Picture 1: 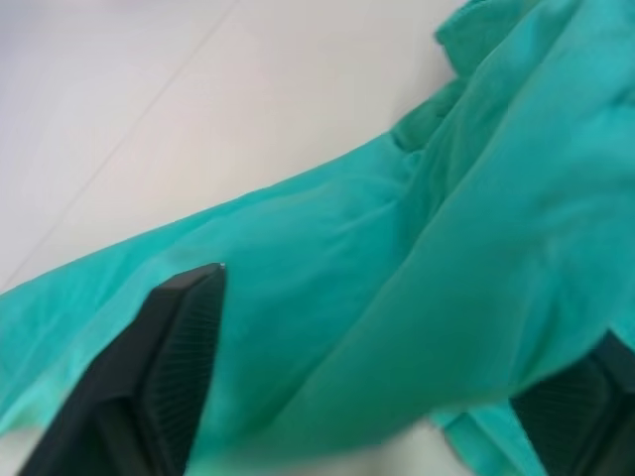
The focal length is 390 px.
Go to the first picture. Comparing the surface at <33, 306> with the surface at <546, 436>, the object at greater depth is the surface at <33, 306>.
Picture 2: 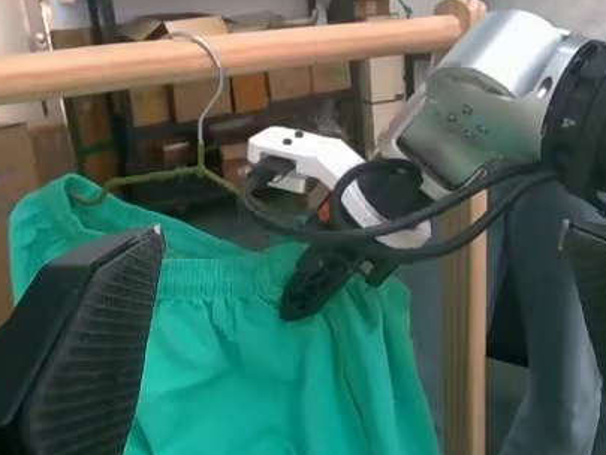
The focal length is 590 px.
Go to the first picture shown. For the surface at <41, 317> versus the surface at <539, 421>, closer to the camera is the surface at <539, 421>.
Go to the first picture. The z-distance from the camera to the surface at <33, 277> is 0.22 m.
